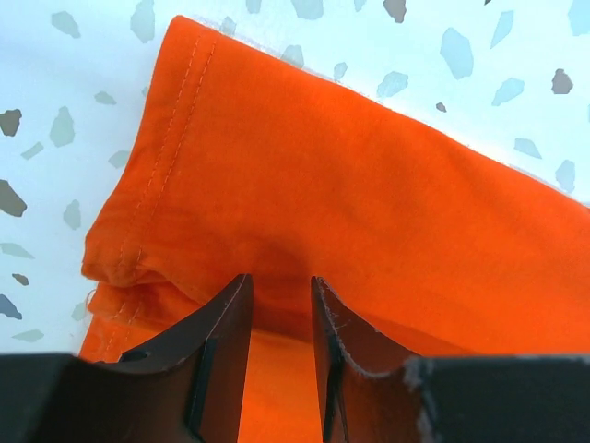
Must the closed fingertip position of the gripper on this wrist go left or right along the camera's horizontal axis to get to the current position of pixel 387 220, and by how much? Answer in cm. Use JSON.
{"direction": "right", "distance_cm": 4.6}

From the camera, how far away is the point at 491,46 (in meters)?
0.15

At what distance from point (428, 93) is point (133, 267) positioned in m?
0.14

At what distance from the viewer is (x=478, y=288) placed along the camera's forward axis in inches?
6.63

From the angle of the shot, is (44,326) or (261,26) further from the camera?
(44,326)

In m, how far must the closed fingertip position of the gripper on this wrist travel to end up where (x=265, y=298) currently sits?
0.02

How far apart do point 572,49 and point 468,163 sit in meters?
0.06

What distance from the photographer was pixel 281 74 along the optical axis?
0.14 metres

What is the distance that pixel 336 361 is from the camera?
2.63 inches

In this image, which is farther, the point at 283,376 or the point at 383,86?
the point at 283,376

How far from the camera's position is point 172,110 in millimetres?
139

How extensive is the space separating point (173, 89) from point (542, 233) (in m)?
0.17

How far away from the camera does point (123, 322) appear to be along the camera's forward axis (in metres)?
0.16

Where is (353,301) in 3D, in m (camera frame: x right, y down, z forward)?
(0.024, 0.035, 0.166)

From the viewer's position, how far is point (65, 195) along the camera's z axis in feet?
0.52

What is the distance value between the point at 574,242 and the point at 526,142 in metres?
0.05

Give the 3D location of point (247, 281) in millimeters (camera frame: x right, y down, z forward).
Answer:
(-20, 21, 136)

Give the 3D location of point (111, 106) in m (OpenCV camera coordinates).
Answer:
(-0.080, -0.049, 0.149)

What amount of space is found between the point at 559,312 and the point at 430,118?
0.377 ft

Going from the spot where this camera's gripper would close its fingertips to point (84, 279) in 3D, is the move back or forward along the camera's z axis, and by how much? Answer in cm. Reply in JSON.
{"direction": "forward", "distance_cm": 2.2}

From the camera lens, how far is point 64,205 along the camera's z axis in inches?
6.30

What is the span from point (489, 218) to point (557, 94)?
59 millimetres

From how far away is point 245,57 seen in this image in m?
0.14

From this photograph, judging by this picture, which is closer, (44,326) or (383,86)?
(383,86)

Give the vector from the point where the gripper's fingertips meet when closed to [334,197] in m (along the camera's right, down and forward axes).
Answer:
(0.022, -0.036, 0.006)
